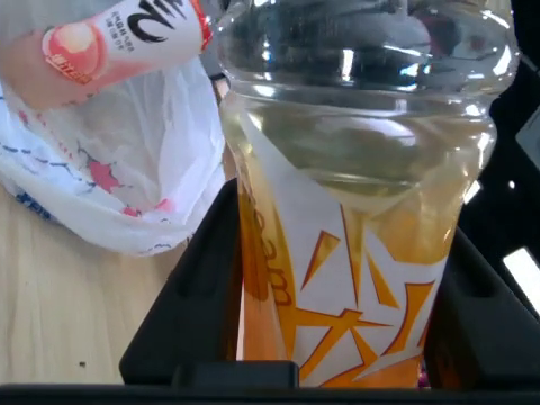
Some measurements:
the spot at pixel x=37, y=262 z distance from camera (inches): 10.5
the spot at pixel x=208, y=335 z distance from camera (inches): 2.9
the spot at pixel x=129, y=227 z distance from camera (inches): 12.5
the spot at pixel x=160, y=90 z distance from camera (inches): 17.3
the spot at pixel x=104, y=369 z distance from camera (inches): 11.2
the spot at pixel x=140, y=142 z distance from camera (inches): 18.2
